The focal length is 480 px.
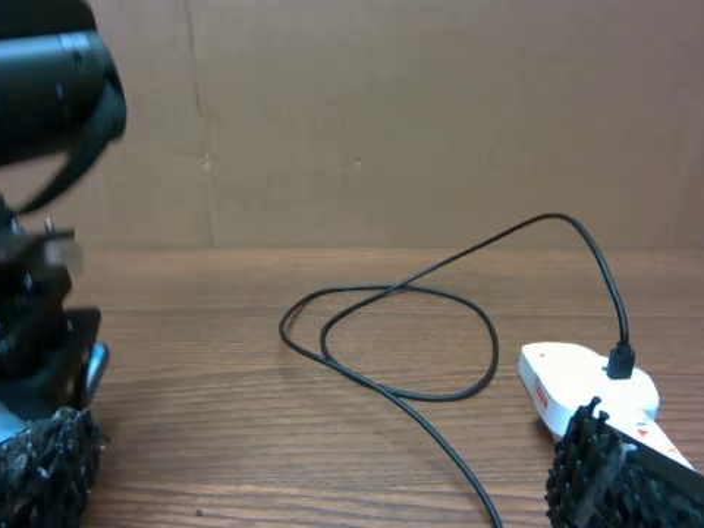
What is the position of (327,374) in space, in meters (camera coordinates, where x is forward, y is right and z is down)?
(0.402, -0.021, 0.094)

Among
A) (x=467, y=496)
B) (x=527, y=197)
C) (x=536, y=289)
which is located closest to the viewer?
(x=467, y=496)

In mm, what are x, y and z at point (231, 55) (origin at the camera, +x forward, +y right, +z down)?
(546, -141, -244)

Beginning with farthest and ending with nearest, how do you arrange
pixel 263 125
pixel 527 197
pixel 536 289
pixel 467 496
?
1. pixel 527 197
2. pixel 263 125
3. pixel 536 289
4. pixel 467 496

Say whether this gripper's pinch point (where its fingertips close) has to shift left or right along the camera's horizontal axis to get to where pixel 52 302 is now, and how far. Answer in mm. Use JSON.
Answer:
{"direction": "left", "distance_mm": 138}

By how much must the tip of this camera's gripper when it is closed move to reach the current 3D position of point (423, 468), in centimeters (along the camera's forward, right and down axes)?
(22.1, 5.1, 10.1)

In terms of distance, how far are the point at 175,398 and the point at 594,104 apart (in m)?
0.56

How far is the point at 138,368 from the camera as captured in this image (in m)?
0.41

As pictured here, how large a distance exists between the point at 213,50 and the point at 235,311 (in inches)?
12.01

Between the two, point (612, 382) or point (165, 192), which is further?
point (165, 192)

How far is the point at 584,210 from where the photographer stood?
62.7cm

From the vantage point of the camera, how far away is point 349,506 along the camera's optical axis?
0.29 meters

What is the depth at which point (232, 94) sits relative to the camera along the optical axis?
564mm

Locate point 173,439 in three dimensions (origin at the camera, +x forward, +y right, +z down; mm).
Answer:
(336, -128, 126)

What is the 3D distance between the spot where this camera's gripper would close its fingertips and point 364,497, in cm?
23.0

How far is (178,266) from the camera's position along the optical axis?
590 mm

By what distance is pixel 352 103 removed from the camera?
56.9cm

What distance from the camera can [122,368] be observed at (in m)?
0.41

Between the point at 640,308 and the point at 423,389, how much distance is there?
0.27 m

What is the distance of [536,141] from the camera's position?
59.1 cm

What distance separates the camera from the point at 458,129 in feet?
1.92

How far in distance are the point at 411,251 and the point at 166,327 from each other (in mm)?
318

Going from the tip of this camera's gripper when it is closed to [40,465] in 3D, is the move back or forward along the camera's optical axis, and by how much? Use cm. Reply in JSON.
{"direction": "back", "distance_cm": 2.0}

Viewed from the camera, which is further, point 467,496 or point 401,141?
point 401,141

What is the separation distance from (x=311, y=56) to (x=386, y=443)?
43.0 cm

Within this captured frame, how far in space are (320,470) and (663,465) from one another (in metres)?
0.27
